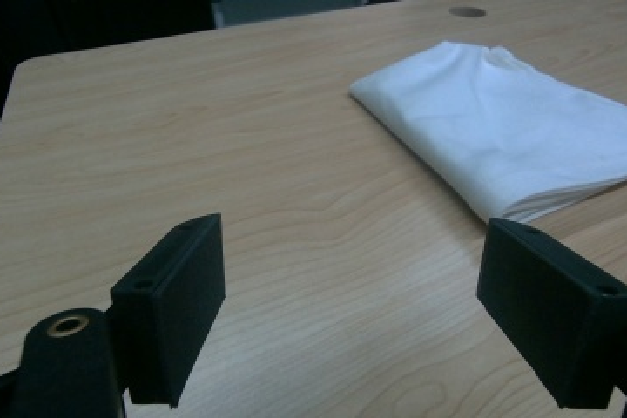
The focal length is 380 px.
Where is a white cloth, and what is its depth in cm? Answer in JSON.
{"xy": [528, 143], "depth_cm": 24.7}
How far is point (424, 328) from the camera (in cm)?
17.7
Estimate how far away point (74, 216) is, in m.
0.234
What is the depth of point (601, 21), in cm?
48.4
